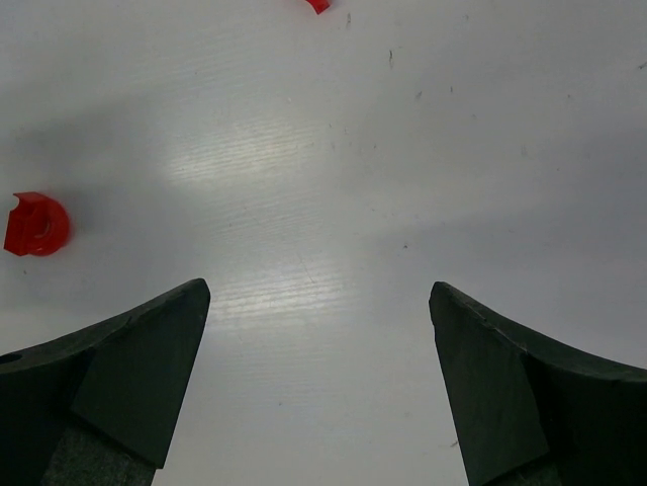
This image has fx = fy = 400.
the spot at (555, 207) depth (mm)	254
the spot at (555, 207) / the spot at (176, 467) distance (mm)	373
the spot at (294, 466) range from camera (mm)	330
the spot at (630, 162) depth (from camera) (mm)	241
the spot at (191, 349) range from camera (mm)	134
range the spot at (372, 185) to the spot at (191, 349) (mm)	173
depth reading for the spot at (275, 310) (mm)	302
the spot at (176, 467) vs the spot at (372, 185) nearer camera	spot at (372, 185)
